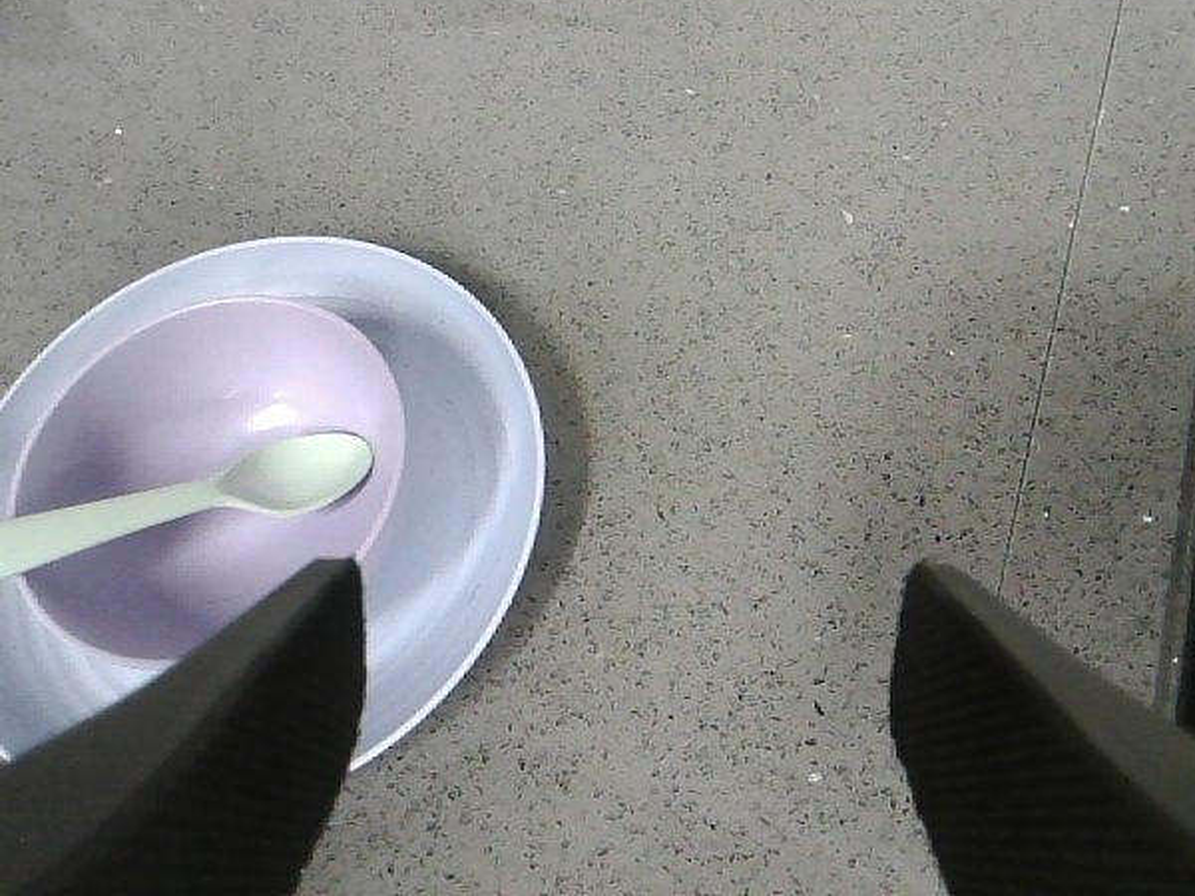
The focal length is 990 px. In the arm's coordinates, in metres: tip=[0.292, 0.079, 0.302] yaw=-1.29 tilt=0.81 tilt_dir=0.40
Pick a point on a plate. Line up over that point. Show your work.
Plate: at (478, 439)
Spot straight below the gripper: (704, 770)
Gap right in the image ≈ -0.083 m
Gap up in the image ≈ 0.116 m
Image right, in the arm's axes = (cos(yaw), sin(yaw)) = (cos(-1.29), sin(-1.29)) = (0.277, -0.961)
Image up, in the arm's axes = (-sin(yaw), cos(yaw)) = (0.961, 0.277)
Move = gap right × image right + gap up × image up = -0.083 × (0.277, -0.961) + 0.116 × (0.961, 0.277) = (0.088, 0.112) m
Goal = tip + move = (0.292, 0.079) + (0.088, 0.112) = (0.380, 0.191) m
Length of the move = √(0.088² + 0.112²) = 0.142 m
Lined up before the move (within 0.02 m)? 0.142 ≥ 0.02, so no
